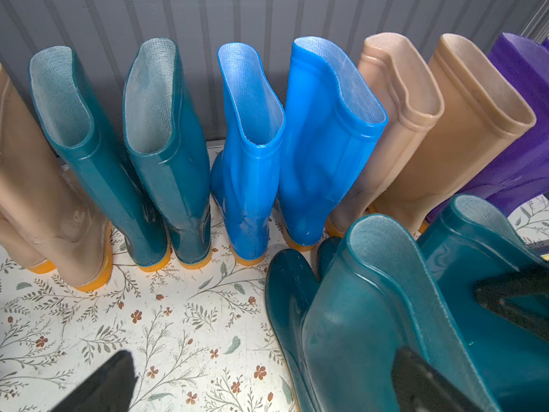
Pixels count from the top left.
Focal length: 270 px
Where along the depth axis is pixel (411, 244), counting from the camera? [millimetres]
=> I'd estimate 165 millimetres.
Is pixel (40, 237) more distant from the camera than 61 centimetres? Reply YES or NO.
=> NO.
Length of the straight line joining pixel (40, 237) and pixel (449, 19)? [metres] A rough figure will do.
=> Straight line: 0.77 metres.
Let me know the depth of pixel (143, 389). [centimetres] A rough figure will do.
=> About 33 centimetres from the camera.
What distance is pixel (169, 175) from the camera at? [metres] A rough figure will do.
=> That's 0.23 metres.
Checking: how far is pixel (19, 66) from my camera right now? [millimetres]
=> I'd estimate 434 millimetres.
